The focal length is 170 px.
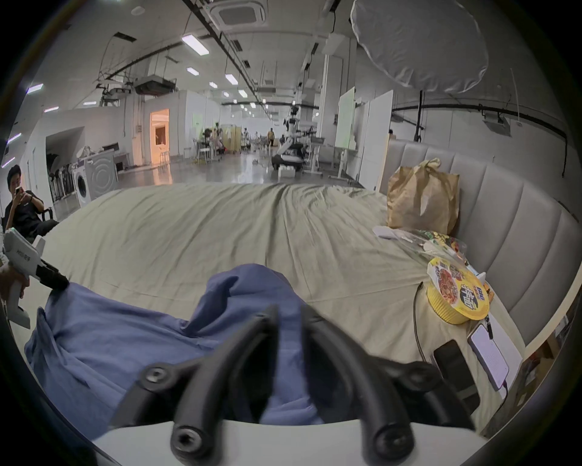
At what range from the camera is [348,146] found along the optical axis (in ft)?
10.436

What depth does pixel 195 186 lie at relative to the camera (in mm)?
795

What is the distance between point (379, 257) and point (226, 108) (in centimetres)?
785.9

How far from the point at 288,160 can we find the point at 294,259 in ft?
11.784

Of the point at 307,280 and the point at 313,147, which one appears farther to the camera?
the point at 313,147

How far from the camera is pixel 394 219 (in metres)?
0.540

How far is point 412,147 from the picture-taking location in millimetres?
646

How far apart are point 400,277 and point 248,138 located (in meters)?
7.027

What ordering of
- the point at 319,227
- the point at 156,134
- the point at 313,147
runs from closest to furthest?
1. the point at 319,227
2. the point at 313,147
3. the point at 156,134

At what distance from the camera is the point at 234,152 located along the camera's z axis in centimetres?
600.4

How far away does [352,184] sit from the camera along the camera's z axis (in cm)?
331.5

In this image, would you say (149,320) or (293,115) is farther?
(293,115)

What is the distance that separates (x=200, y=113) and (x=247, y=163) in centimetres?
387.7

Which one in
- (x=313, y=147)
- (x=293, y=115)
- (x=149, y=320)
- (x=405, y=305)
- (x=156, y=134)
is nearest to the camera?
(x=149, y=320)

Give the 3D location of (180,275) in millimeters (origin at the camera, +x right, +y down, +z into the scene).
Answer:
(-218, 82, 287)

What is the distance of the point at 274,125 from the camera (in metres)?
5.913

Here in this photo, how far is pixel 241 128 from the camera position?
225.44 inches

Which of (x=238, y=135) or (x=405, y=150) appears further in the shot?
(x=238, y=135)

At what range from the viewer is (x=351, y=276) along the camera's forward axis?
33.6 centimetres

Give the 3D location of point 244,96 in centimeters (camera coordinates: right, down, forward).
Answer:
(-190.9, -561.3, 545.1)

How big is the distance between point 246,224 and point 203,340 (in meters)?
0.346

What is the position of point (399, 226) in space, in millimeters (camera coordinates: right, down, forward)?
(378, -25, 523)
